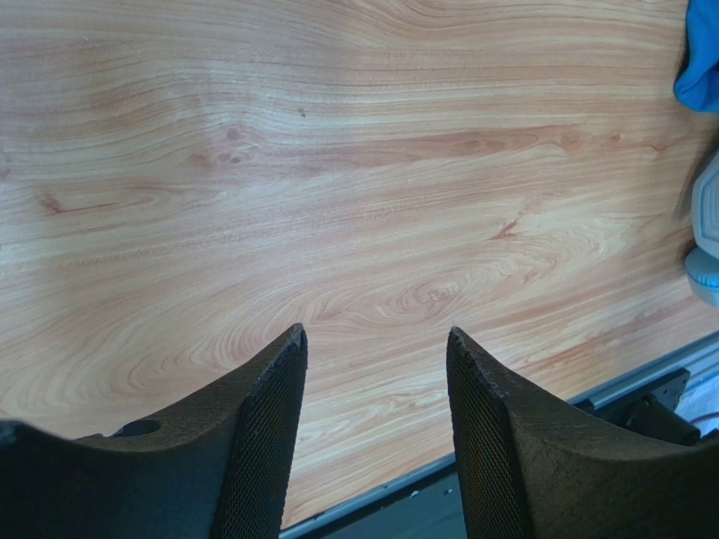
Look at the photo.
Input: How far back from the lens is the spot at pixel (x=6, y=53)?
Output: about 17.3cm
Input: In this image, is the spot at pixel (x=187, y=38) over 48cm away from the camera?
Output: no
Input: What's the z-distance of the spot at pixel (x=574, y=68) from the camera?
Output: about 30.1cm
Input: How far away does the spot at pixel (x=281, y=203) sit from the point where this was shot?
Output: about 24.5cm
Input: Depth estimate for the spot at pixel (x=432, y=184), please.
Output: about 28.5cm
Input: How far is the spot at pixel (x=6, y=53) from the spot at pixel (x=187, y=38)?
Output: about 6.2cm
